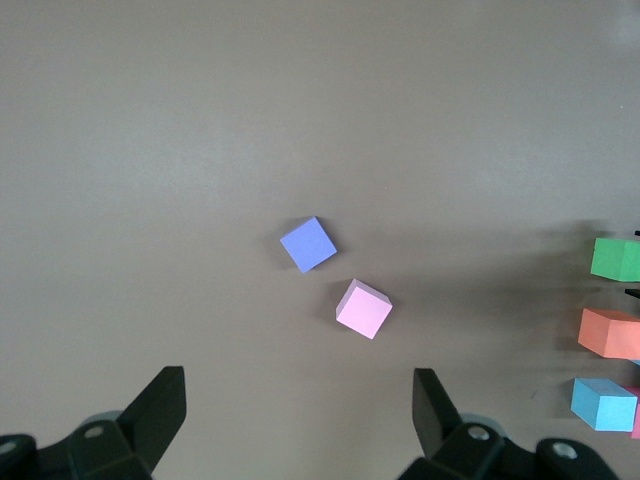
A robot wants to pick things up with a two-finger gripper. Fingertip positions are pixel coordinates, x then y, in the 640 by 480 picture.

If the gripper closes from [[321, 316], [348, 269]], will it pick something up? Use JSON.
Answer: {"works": false, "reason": "misses"}

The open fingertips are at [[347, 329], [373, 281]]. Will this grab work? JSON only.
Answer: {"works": true}

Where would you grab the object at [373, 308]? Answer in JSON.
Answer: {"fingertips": [[352, 331], [372, 281]]}

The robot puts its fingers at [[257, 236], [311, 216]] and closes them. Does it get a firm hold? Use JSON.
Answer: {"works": false, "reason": "finger_hits_object"}

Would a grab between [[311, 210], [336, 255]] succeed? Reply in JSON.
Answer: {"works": true}

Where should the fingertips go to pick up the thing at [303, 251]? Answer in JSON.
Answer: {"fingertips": [[287, 257], [331, 228]]}

